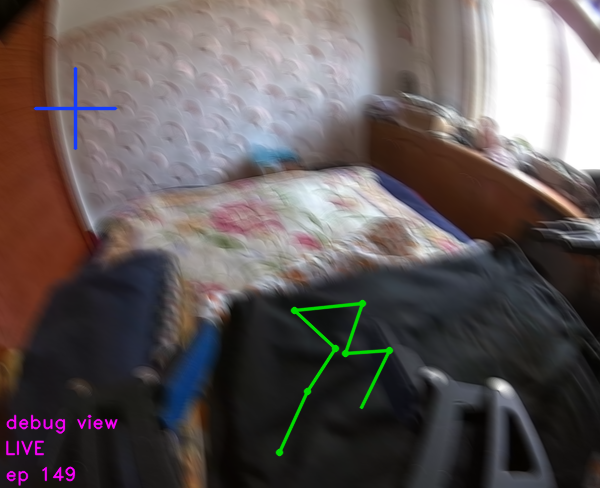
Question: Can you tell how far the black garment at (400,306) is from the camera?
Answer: 10.9 in

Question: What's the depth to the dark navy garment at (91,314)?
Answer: 5.7 in

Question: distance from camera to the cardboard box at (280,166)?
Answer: 68.4 in

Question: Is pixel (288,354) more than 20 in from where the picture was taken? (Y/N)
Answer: N

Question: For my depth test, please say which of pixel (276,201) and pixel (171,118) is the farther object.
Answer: Pixel (171,118)

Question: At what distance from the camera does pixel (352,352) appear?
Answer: 8.8 in

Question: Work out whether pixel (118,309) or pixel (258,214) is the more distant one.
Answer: Pixel (258,214)

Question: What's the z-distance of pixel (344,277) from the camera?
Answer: 11.8 in

